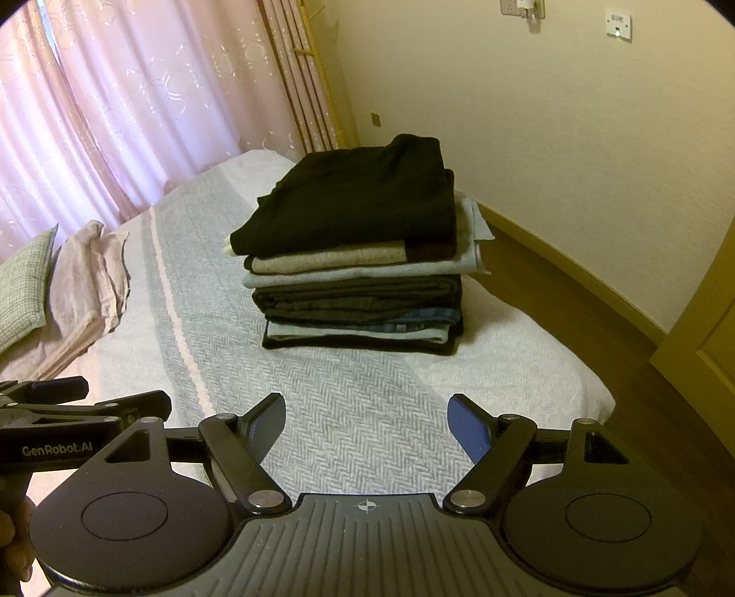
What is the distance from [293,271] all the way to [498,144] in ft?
4.265

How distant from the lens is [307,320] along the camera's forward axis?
48.1 cm

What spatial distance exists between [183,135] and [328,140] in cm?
97.0

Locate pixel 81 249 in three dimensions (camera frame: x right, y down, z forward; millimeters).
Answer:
(-843, -197, 752)

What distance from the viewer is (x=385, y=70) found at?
1572 millimetres

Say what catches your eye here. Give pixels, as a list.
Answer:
- checked pillow [25,285]

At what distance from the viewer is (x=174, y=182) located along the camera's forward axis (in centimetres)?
162.4

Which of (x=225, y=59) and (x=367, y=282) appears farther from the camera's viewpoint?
(x=225, y=59)

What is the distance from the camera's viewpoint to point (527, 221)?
4.550ft

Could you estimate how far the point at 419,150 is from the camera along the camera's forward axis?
43.1cm

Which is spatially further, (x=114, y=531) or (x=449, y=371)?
(x=449, y=371)

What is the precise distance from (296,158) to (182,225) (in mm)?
1264

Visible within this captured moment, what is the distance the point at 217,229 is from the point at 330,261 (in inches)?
23.59

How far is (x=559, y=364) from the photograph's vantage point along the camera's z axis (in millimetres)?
410

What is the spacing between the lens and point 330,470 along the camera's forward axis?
14.77 inches

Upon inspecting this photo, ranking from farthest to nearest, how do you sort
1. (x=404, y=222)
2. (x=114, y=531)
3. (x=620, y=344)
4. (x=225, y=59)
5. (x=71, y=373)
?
(x=225, y=59) → (x=620, y=344) → (x=71, y=373) → (x=404, y=222) → (x=114, y=531)

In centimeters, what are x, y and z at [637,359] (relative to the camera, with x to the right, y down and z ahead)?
(100.9, 16.4, 93.8)

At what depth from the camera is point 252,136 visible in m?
1.771
